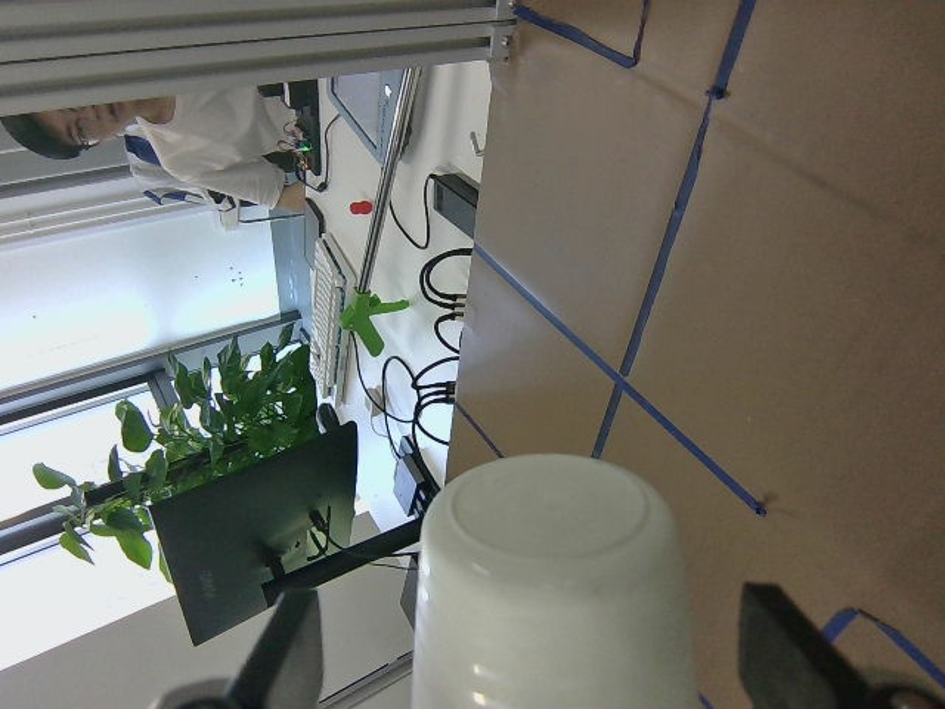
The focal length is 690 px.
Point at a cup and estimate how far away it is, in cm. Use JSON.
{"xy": [541, 576], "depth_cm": 13.4}
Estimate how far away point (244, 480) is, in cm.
100.7
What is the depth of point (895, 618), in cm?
44.4
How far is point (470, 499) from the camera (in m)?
0.15
